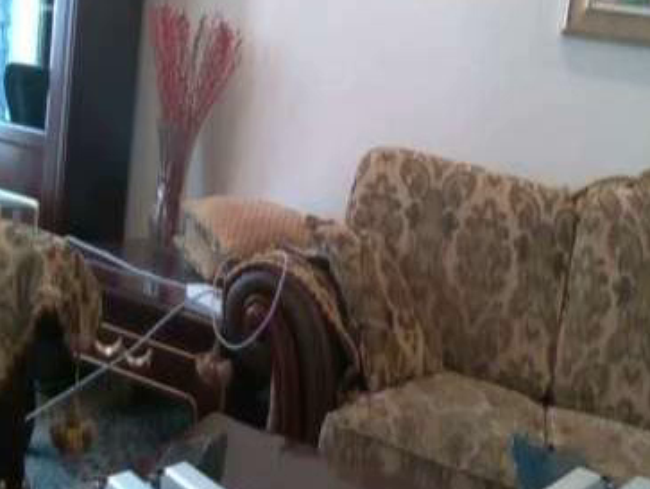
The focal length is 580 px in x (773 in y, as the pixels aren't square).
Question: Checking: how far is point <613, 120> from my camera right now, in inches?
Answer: ~80.8 inches

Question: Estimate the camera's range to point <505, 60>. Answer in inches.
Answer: ~85.4 inches

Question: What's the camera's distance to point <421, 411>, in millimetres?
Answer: ~1427 millimetres

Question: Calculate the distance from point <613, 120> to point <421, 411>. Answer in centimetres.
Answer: ~118.9 centimetres

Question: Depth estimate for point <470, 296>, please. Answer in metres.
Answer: ~1.876 metres

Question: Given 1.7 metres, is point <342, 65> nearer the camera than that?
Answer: no

